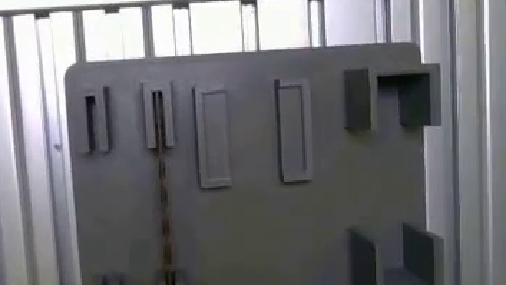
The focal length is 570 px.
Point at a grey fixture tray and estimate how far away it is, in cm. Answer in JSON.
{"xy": [294, 146], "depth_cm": 32.1}
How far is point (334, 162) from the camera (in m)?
0.33
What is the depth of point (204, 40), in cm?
32.8
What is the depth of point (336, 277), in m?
0.34
